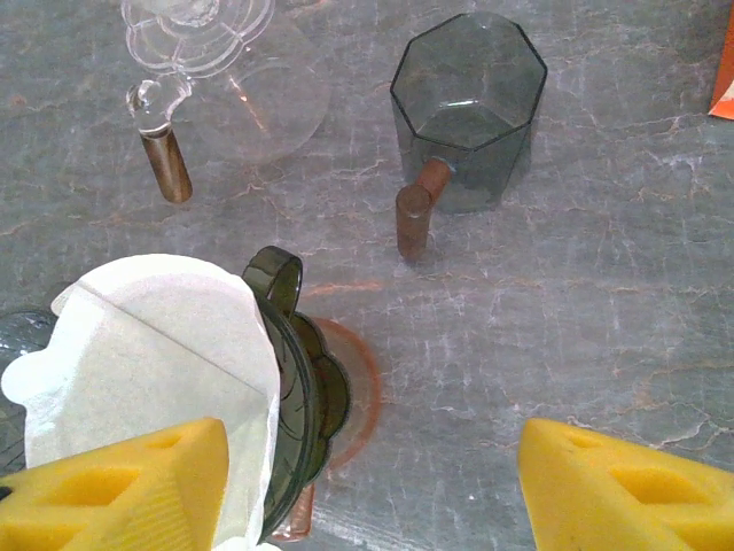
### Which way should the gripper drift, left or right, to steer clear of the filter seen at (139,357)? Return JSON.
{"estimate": "right"}

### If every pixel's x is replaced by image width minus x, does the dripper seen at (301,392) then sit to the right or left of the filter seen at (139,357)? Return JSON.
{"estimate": "left"}

